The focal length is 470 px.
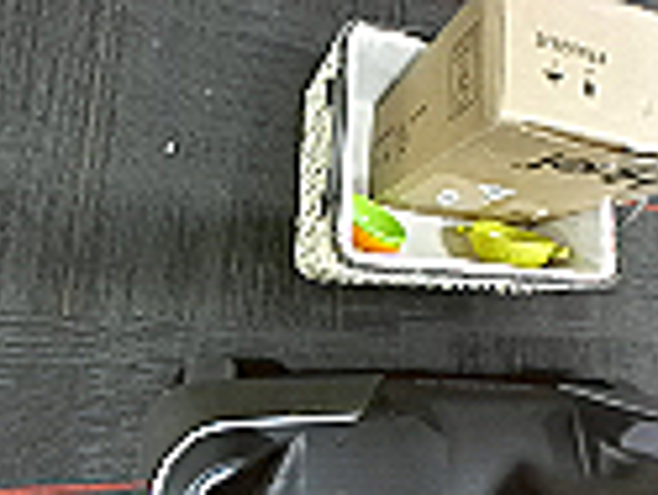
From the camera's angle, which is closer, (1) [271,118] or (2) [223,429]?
(2) [223,429]

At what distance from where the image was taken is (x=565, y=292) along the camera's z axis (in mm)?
766

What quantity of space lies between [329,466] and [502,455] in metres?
0.194

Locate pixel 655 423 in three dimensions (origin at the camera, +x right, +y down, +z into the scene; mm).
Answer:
(335, 181, 455)

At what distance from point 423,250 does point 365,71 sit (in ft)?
0.851

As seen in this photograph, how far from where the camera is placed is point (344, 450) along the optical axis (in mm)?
369

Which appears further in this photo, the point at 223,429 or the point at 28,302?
the point at 28,302

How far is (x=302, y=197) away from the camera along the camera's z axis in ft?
2.110

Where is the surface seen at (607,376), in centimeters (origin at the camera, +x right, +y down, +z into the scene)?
(47.5, 22.0, 76.4)

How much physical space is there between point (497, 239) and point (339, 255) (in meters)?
0.250

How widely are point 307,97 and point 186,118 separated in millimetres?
165

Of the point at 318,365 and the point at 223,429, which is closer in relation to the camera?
the point at 223,429

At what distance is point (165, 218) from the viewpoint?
616 mm

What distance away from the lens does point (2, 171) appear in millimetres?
576

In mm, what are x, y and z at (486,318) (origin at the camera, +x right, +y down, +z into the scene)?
(247, 111, 719)

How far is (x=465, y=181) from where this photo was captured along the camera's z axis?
1.726 ft

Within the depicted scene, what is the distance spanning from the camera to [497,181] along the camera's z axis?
1.692 feet

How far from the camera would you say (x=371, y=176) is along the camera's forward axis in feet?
2.205

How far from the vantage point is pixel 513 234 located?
0.694 meters

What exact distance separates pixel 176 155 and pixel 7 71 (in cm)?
20.9

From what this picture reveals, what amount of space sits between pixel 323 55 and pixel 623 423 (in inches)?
24.21
